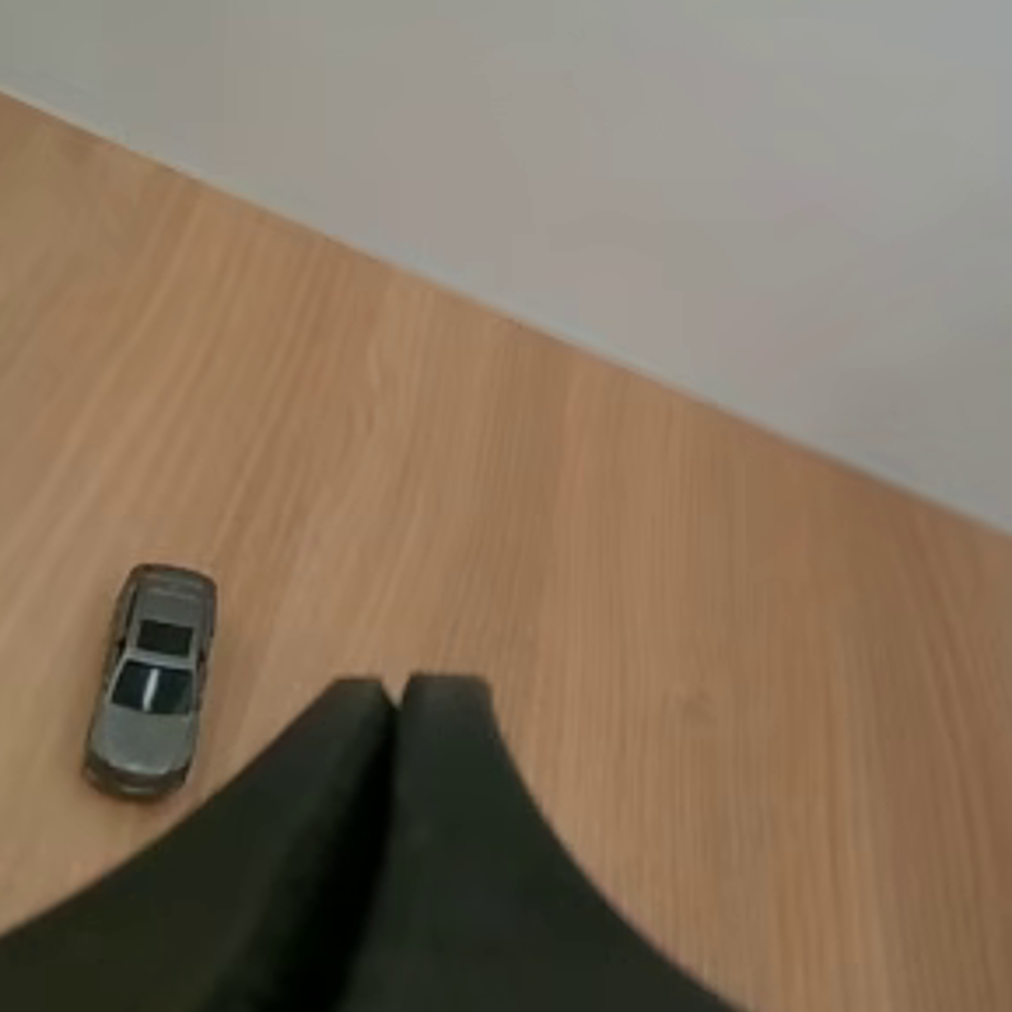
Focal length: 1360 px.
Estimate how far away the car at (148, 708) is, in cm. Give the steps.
Actual size ~ 6.3 cm
Edge pixels: (131, 798), (177, 567)
Size in the image = sqrt((177 - 131)**2 + (798 - 567)**2) = 236 px
Depth = focal length * actual size / size in the image = 1360 * 6.3 / 236 = 36.3 cm
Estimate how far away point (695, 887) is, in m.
0.400
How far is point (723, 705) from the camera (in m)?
0.461
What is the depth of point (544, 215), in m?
0.539
